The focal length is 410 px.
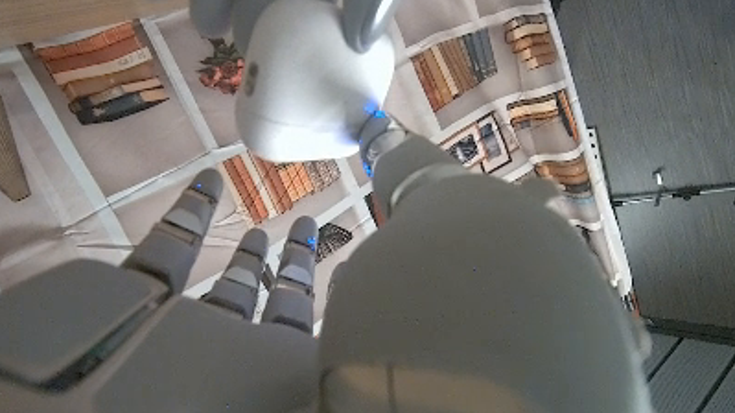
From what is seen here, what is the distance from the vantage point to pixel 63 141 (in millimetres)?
485

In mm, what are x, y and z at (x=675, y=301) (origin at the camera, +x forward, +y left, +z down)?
(1844, -1278, 374)

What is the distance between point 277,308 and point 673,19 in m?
1.842

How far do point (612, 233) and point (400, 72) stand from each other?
2.075 ft

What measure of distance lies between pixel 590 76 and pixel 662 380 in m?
1.139

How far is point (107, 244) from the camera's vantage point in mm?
515

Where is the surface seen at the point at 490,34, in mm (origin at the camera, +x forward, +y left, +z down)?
(896, -250, -327)

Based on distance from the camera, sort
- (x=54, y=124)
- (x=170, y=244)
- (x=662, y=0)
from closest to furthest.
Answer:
(x=170, y=244)
(x=54, y=124)
(x=662, y=0)

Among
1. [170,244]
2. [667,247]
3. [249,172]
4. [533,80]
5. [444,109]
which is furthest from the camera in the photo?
[667,247]

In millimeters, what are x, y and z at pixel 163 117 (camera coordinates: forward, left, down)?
(555, 289, -116)

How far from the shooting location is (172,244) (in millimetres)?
109

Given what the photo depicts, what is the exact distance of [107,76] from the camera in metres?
0.523

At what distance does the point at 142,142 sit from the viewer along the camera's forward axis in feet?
1.756

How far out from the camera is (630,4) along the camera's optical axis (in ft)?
5.218

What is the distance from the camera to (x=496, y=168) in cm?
86.0

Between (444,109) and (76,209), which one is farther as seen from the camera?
(444,109)

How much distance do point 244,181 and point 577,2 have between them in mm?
1629

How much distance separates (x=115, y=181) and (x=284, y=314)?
504mm

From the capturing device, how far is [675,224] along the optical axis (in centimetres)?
174.5

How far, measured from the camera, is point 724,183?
1.585 m

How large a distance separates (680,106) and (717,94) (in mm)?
102

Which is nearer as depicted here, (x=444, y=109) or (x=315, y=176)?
(x=315, y=176)

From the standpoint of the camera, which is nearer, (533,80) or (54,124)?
(54,124)
